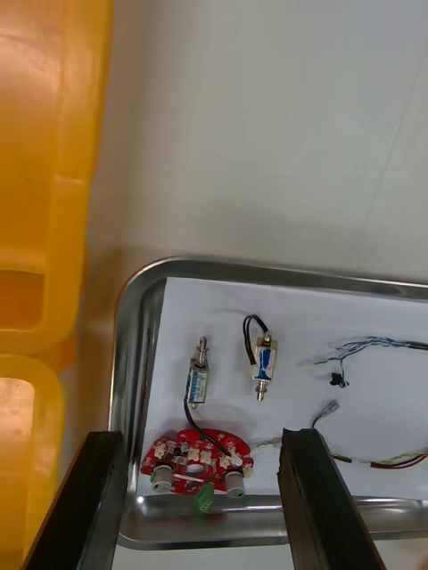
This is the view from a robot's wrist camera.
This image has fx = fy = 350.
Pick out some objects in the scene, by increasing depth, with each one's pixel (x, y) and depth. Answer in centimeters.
yellow plastic bin: [54, 54]; 19.2 cm
yellow plastic bin: [29, 492]; 20.7 cm
small metal solenoid: [198, 379]; 25.9 cm
small metal solenoid: [265, 353]; 26.9 cm
red circuit board: [193, 461]; 28.9 cm
blue wire bundle: [352, 347]; 28.9 cm
metal tray: [165, 522]; 30.3 cm
white paper sheet: [382, 413]; 31.9 cm

